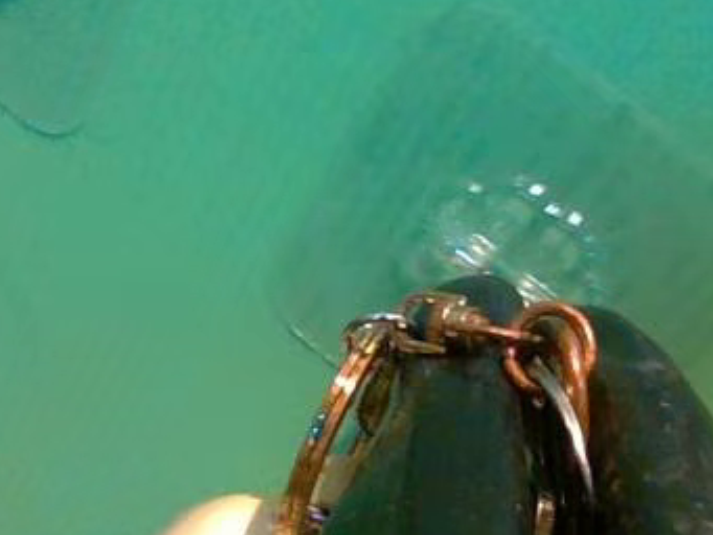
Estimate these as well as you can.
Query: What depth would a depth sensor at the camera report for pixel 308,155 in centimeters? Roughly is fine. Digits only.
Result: 14
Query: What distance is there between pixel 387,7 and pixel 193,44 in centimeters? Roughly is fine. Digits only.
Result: 4
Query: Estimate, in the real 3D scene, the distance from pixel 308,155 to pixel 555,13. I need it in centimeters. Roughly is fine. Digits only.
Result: 5
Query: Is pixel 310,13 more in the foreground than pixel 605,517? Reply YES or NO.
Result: NO.
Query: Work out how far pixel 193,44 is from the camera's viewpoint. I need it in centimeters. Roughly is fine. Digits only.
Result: 14
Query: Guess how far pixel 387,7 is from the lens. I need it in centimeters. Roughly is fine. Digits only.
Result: 13
